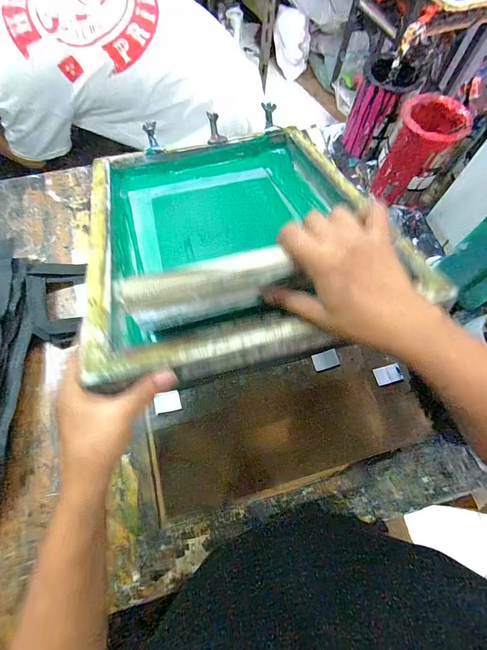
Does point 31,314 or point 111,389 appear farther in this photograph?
point 31,314

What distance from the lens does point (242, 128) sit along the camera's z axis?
780 mm

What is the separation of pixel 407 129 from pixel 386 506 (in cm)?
56.9

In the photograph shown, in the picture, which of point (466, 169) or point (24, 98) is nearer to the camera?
point (466, 169)

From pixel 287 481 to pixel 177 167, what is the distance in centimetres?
58.7

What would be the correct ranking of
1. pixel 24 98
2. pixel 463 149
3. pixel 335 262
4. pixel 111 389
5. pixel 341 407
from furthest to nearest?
pixel 24 98, pixel 463 149, pixel 341 407, pixel 111 389, pixel 335 262

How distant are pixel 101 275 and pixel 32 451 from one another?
283 millimetres

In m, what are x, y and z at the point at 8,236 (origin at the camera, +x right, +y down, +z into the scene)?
(-0.432, -0.161, 0.599)

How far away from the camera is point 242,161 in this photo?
0.645 metres

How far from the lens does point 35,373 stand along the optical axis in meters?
0.501

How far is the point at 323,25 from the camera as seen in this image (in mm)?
1883

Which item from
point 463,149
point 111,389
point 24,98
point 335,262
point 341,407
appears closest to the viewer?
point 335,262

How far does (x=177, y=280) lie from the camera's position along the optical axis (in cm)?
28.1

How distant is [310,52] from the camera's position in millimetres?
2034

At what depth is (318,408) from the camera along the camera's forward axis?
0.505m

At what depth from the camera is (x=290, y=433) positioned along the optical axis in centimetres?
49.3

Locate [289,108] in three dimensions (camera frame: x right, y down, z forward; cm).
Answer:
(31.4, -147.9, 223.4)

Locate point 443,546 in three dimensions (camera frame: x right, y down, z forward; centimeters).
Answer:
(75.5, 83.7, 123.4)

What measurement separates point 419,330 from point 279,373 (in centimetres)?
27.3

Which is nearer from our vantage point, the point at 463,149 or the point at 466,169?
the point at 466,169

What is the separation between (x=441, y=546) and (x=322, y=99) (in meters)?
2.589

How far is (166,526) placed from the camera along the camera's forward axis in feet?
1.430

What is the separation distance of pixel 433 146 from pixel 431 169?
0.154 feet
